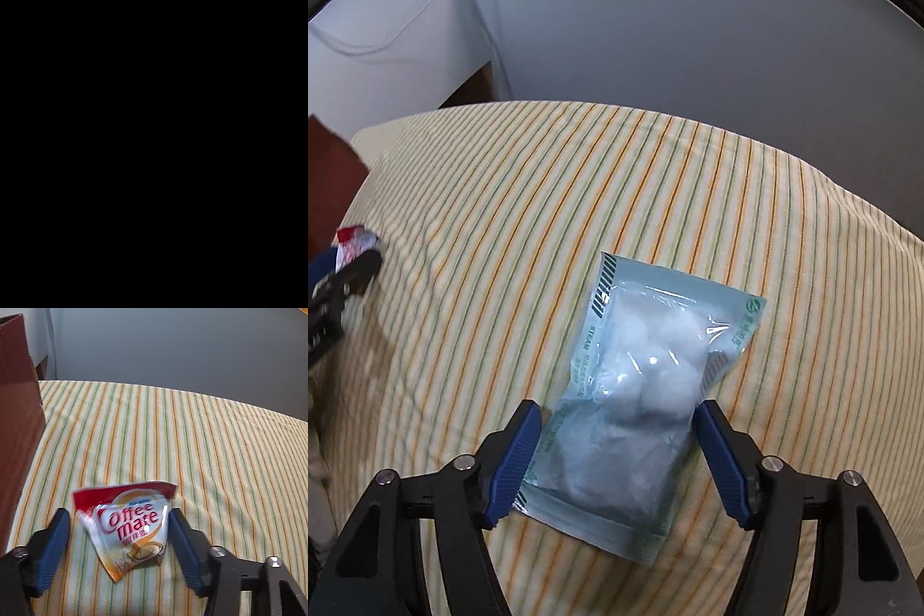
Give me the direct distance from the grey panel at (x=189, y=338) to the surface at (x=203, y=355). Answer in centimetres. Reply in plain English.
roughly 6.7 cm
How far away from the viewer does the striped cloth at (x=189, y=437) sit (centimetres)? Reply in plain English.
I'd estimate 17.6 cm.
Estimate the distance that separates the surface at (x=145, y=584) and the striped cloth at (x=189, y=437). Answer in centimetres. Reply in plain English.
Close to 12.3 cm.
